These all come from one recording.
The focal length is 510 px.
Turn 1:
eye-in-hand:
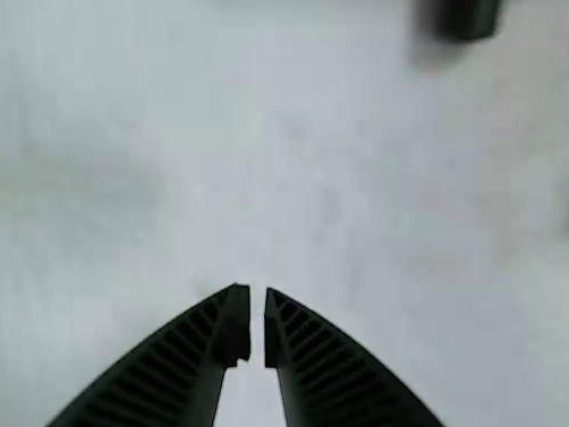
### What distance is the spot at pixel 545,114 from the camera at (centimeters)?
17.4 centimeters

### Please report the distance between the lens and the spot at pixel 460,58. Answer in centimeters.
17.2 centimeters

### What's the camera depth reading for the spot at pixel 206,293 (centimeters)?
18.8 centimeters

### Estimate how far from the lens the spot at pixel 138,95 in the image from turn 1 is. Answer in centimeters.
17.8 centimeters

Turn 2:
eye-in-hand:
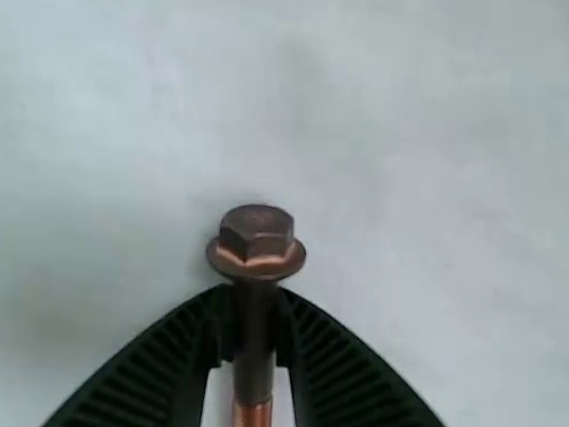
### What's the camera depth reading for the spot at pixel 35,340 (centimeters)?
12.5 centimeters

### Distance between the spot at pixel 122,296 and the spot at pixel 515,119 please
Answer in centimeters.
9.5 centimeters

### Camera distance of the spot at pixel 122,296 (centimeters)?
12.1 centimeters

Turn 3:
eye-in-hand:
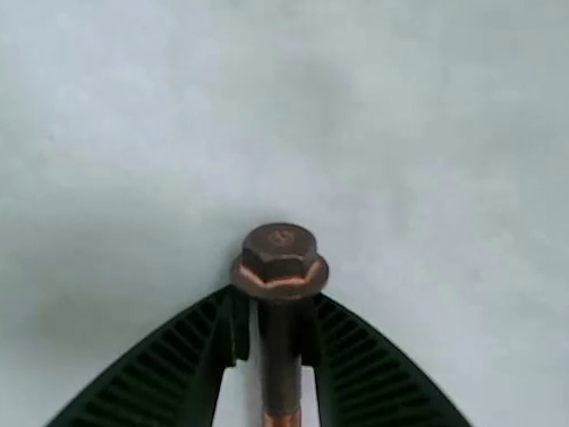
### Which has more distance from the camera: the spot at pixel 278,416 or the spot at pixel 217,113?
the spot at pixel 278,416

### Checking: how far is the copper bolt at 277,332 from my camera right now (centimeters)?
12.0 centimeters

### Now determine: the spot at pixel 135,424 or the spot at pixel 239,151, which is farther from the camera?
the spot at pixel 239,151

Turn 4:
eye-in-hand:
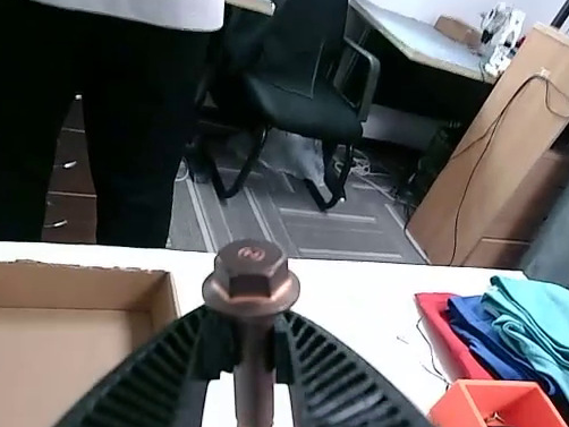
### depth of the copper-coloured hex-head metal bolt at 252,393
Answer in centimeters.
13.9 centimeters

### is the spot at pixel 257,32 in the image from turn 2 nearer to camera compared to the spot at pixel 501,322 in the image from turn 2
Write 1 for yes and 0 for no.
1

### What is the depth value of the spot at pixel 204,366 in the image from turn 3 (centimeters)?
10.2 centimeters

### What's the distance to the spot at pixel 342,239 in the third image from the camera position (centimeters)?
12.9 centimeters

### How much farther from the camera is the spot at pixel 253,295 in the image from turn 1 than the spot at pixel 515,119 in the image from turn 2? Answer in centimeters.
8.1 centimeters

